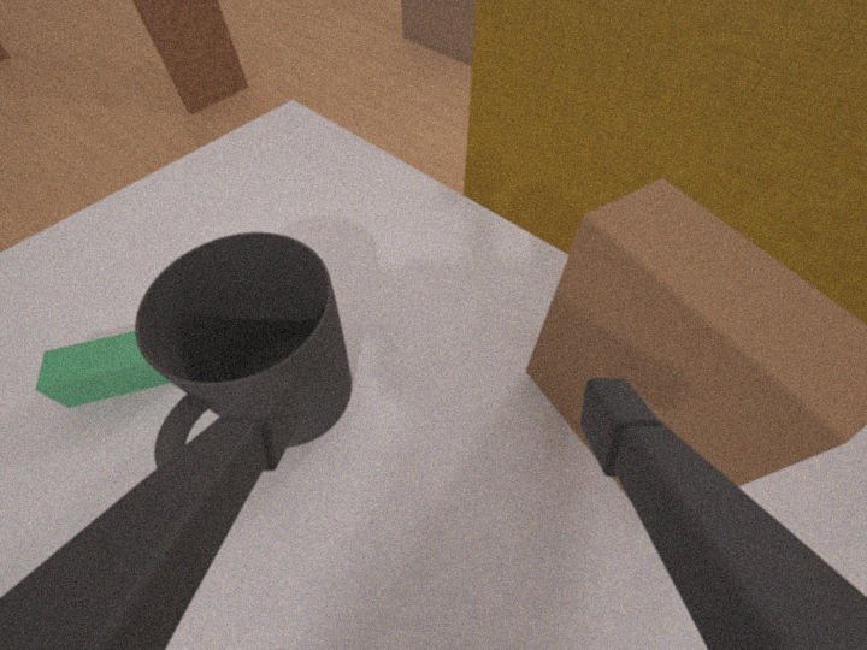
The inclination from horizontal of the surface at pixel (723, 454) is 90°.
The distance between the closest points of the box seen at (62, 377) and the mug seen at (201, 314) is 3.2 centimetres.
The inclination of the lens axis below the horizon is 57°.
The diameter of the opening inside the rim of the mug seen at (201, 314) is 7.5 centimetres.
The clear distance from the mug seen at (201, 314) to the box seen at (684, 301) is 9.6 centimetres.
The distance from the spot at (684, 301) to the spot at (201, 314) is 20.6 centimetres.
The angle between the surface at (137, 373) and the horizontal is 90°.
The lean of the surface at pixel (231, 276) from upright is 3°.
